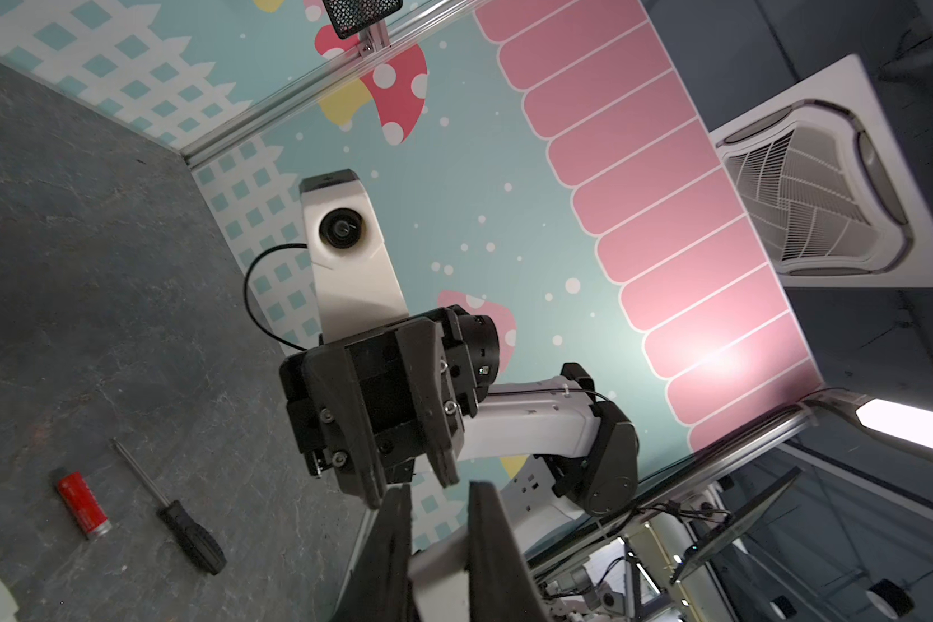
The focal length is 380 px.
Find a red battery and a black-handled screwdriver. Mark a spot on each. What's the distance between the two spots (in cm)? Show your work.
Red battery: pixel (95, 524), depth ≈ 27.0 cm
Black-handled screwdriver: pixel (196, 541), depth ≈ 33.5 cm
Difference across the image ≈ 5.9 cm
Depth difference = 33.5 − 27.0 = 6.5 cm
Total distance = √(difference across the image² + depth difference²) = √(5.9² + 6.5²) = 8.8 cm
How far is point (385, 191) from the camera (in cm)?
77.5
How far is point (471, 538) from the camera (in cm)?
7.2
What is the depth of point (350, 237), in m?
0.187
